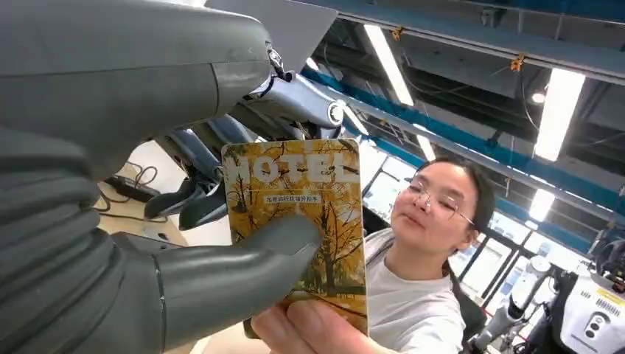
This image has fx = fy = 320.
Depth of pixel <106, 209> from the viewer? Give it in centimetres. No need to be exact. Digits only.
63
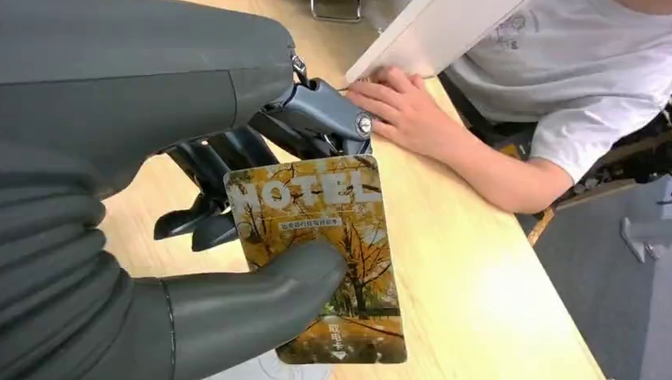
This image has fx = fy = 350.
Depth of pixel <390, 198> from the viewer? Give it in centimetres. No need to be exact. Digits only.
41
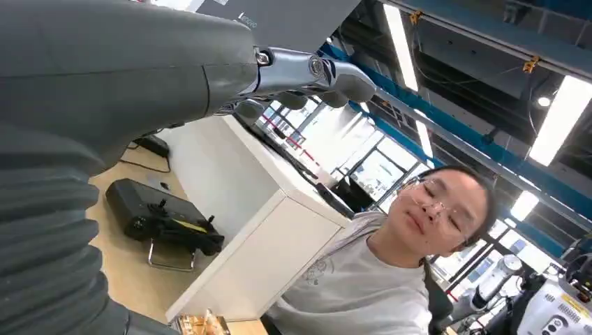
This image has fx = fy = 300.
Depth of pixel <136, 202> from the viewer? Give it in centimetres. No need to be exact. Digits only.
47
